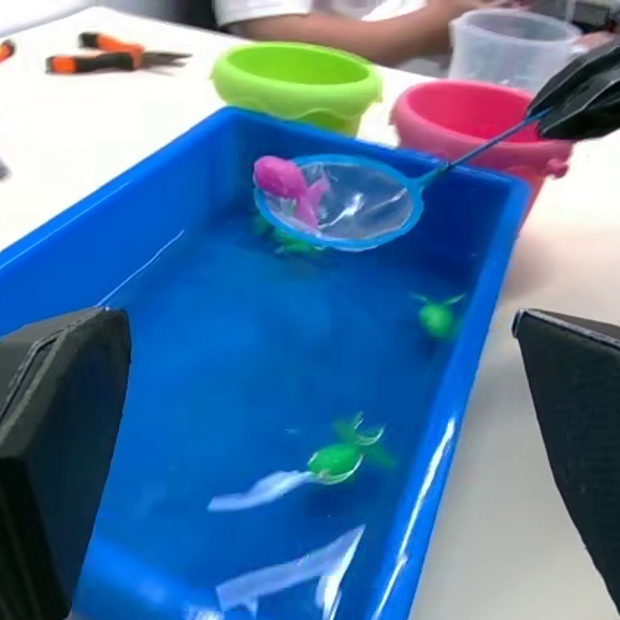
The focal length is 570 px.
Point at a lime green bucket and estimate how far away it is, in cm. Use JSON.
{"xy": [321, 74], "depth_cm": 42.0}
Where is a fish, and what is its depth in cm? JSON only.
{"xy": [278, 177], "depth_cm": 28.4}
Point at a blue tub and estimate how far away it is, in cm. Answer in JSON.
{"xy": [269, 341], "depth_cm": 28.6}
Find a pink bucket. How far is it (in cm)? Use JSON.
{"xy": [441, 106], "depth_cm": 38.8}
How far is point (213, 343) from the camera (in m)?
0.285
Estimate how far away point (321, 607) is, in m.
0.193
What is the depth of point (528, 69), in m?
0.439
